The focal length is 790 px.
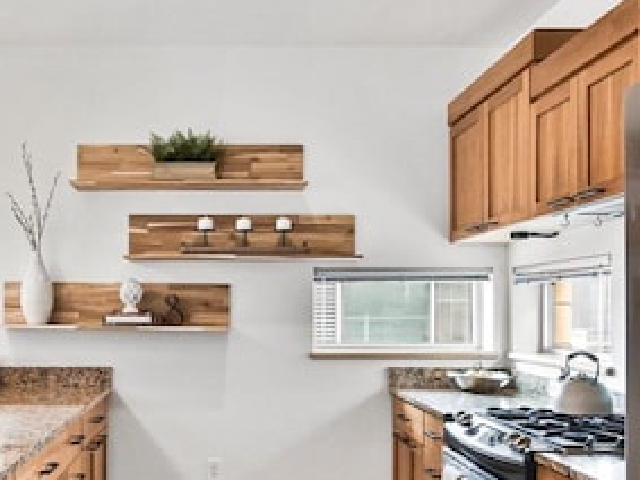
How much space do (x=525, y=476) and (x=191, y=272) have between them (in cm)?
228

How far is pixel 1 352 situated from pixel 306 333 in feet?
5.40

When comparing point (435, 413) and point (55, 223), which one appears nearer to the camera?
point (435, 413)

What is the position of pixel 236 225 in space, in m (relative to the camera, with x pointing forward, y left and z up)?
(4.19, 0.45, 0.07)

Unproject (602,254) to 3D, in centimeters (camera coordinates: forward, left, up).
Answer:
(339, -112, -7)

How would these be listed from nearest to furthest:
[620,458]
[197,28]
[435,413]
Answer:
[620,458] < [435,413] < [197,28]

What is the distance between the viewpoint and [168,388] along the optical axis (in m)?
4.15

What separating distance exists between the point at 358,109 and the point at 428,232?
75 centimetres

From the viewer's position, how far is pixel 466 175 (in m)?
4.13

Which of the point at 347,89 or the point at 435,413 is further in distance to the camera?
the point at 347,89

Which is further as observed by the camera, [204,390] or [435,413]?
[204,390]

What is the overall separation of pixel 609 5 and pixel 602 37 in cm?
79

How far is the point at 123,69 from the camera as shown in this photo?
13.9 feet

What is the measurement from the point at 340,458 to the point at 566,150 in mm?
2076

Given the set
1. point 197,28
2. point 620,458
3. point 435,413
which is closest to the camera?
point 620,458

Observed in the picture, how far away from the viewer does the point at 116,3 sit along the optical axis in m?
3.61

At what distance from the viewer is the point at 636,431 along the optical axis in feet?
5.63

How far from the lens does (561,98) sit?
9.95 feet

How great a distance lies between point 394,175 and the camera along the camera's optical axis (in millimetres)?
4389

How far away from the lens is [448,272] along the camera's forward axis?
4.40 metres

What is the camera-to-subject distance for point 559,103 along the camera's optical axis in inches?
120

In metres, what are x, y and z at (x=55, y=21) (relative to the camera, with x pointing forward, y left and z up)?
(3.80, 1.29, 1.06)

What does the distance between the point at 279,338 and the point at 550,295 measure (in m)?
1.37
